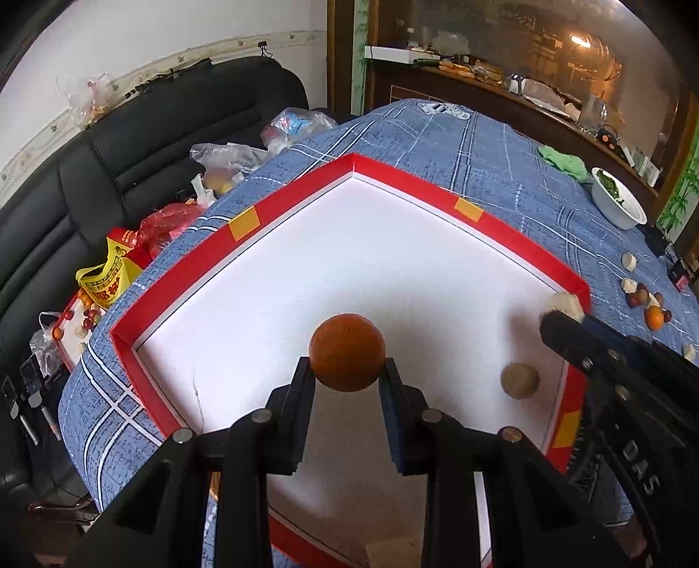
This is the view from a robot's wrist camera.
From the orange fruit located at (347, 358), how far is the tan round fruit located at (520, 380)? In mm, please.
105 mm.
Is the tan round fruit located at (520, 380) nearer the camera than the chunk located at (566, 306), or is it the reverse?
The chunk.
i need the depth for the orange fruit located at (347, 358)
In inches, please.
4.0 in.
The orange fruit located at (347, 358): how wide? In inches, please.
1.2 in.
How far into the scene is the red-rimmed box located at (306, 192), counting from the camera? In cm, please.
21.6 cm.
